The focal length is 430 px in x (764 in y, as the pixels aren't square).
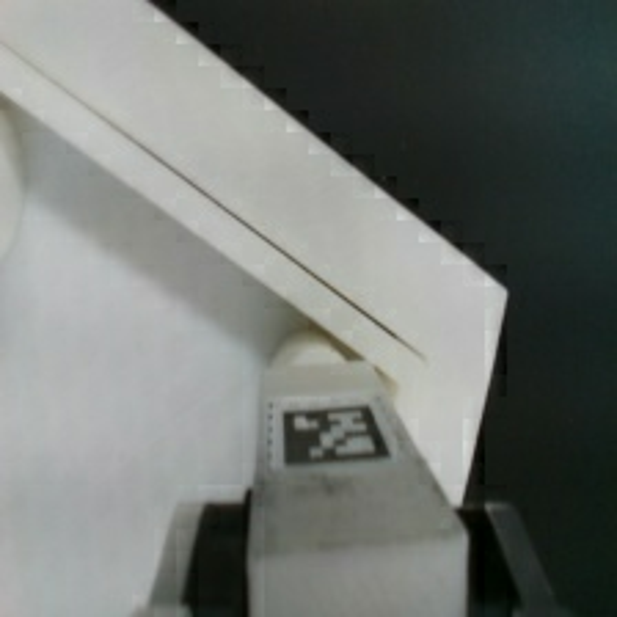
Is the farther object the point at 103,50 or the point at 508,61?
the point at 508,61

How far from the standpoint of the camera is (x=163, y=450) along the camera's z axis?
0.492 ft

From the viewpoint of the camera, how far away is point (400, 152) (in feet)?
0.527

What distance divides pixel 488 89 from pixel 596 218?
0.054m

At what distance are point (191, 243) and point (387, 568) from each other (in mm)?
103

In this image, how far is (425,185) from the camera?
163 mm

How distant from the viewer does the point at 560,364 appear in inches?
6.83

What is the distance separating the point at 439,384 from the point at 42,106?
0.122 m

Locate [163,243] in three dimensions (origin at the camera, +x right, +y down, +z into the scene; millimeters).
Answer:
(-50, -11, 146)

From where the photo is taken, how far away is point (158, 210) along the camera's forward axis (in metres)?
0.145

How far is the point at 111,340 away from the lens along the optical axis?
0.477 ft

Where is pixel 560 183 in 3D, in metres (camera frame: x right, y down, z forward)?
(0.096, -0.026, 0.170)

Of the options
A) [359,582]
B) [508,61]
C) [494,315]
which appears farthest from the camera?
[508,61]

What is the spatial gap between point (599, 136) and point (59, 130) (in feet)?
0.621

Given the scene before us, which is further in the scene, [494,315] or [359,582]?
[494,315]

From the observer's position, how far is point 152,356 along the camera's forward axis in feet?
0.485

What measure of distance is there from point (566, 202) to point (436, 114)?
56mm

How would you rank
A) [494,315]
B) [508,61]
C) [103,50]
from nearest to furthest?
[103,50] → [494,315] → [508,61]

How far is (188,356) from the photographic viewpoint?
149 mm

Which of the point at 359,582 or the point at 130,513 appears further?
the point at 130,513

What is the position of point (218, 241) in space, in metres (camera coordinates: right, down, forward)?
(-0.027, -0.010, 0.124)

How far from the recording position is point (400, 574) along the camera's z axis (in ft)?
0.215

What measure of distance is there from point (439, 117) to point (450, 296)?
46mm
